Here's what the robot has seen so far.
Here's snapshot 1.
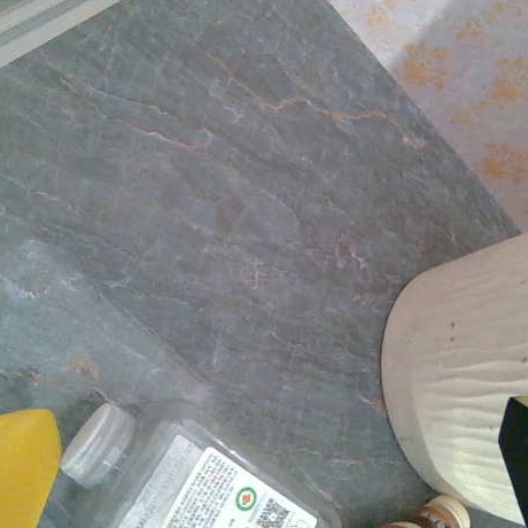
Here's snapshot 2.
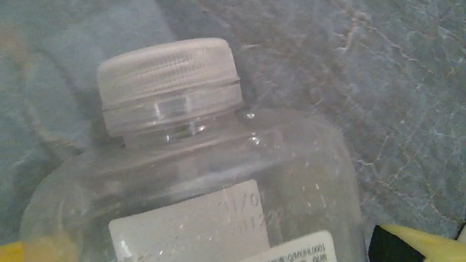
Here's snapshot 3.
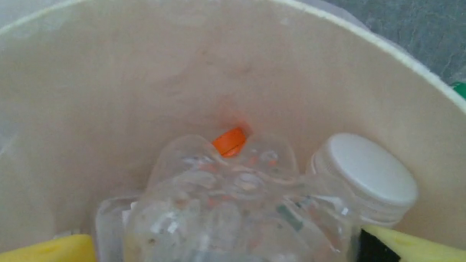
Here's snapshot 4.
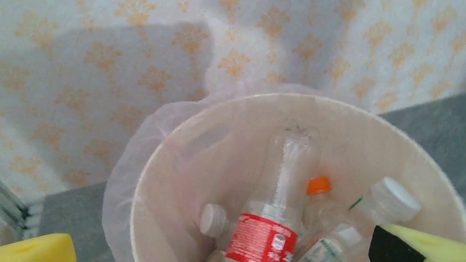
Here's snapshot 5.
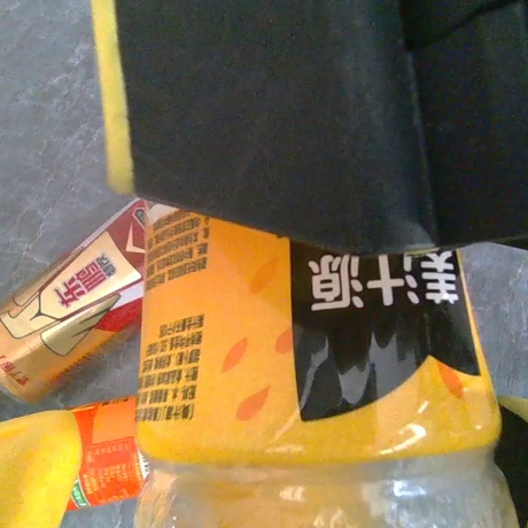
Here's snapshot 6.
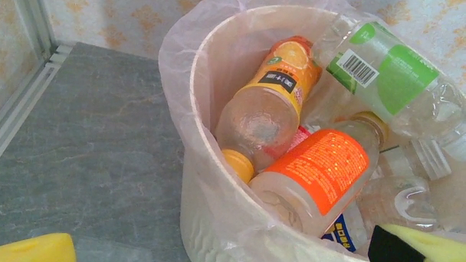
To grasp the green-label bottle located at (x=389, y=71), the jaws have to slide right.
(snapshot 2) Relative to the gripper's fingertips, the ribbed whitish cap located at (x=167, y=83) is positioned 0.7 in to the left, 1.7 in up and 1.0 in forward.
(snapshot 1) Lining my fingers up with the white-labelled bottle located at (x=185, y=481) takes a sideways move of 1.9 in to the left.
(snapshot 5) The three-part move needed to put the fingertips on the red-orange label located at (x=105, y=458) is 3.7 in to the left, 5.4 in down and 4.0 in forward.
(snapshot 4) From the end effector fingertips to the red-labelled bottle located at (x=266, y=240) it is 7.8 in.
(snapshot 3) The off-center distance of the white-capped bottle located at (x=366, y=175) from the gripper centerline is 2.0 in to the right.
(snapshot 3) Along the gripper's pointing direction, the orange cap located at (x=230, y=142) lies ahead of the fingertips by 4.9 in.
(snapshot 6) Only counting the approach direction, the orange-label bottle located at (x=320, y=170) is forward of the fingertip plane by 4.0 in.
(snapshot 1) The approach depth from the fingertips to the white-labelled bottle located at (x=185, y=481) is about 3.6 in.
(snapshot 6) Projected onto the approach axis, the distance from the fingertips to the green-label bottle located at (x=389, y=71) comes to 7.0 in.
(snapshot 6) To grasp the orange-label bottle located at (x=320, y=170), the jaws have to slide right.
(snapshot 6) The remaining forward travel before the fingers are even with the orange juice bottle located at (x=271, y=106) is 6.4 in.
